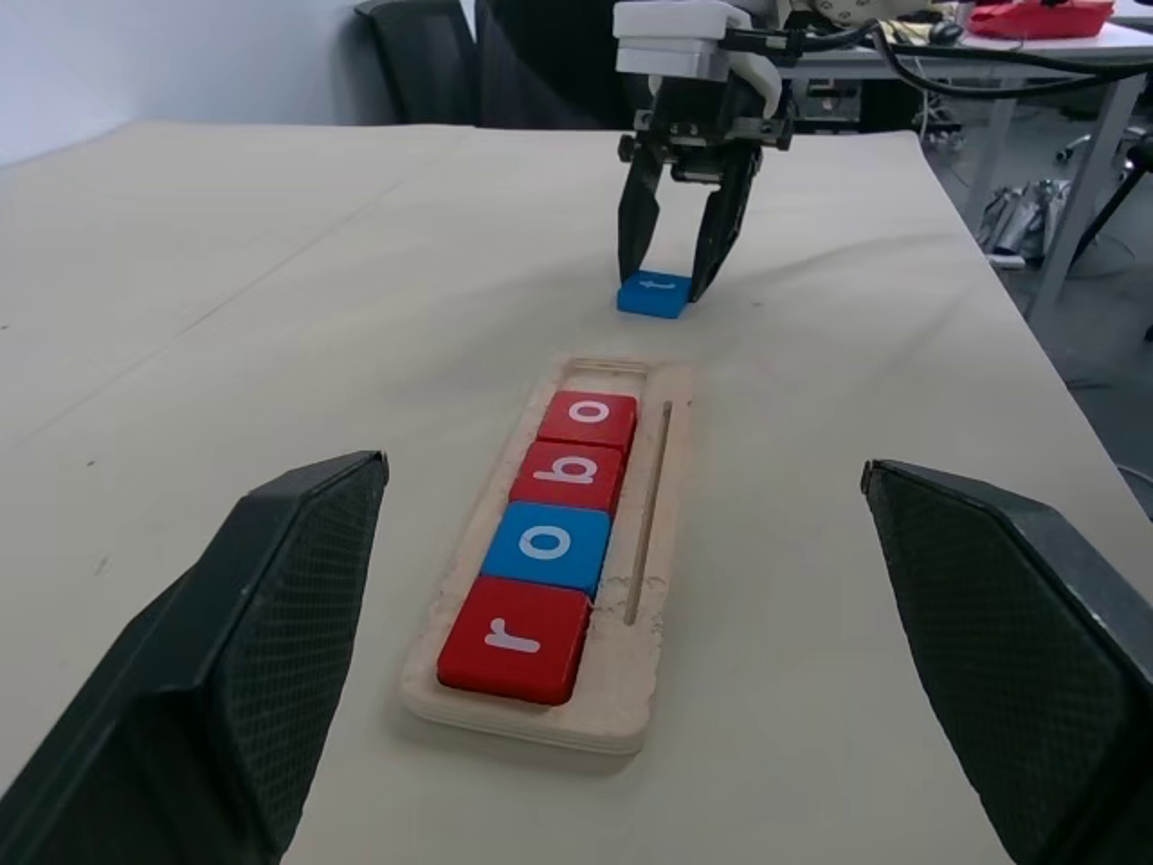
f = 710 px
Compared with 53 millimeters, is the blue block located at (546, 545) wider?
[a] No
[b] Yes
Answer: a
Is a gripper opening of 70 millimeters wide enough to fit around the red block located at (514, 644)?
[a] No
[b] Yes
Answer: b
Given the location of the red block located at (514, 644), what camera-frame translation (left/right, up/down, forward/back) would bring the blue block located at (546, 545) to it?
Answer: left by 6 millimeters, then down by 19 millimeters, then back by 28 millimeters
